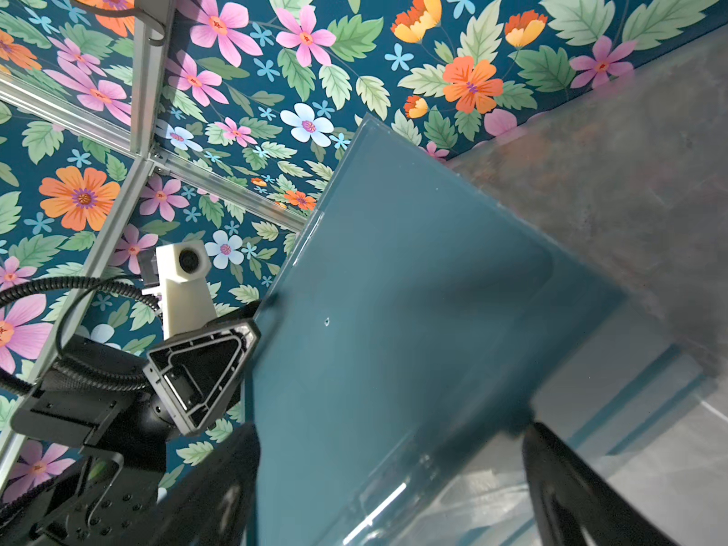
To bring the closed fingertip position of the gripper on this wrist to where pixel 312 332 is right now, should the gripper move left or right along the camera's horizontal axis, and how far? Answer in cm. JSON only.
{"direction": "left", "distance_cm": 3.6}

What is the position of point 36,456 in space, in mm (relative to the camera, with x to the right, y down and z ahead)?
(-591, 309, 586)

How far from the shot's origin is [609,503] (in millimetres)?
62

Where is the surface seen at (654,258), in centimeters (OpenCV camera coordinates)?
(23.7, -1.1, 23.8)

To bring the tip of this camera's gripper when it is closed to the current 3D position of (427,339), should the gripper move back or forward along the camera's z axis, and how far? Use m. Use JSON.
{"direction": "forward", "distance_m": 0.021}

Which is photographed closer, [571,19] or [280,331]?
[280,331]

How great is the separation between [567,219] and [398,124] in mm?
267

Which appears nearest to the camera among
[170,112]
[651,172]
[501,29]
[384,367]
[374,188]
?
[384,367]

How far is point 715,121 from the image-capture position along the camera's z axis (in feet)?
0.761

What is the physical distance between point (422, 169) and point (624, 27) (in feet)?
0.989

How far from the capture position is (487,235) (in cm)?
10.8

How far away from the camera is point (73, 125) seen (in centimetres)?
62.1

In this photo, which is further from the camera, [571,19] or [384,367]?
[571,19]

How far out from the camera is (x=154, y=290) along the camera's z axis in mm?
255

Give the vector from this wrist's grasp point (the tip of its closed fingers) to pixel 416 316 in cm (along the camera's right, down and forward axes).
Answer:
(1.7, -3.3, 2.8)

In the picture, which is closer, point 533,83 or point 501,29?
point 501,29

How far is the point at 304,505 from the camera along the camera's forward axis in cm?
14.5

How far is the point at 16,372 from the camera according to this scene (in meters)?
0.570

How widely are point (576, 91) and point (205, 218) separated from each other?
76.9 centimetres

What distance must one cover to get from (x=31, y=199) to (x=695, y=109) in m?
0.972

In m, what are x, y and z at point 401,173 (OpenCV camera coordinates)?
(0.021, -0.049, 0.160)

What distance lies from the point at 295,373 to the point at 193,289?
13.0 cm

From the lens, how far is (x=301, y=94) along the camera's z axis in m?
0.453

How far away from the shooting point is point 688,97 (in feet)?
0.825

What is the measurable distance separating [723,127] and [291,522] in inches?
15.55

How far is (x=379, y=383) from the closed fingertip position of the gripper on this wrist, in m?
0.035

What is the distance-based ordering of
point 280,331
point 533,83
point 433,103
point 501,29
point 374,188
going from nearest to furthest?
point 374,188
point 280,331
point 501,29
point 533,83
point 433,103
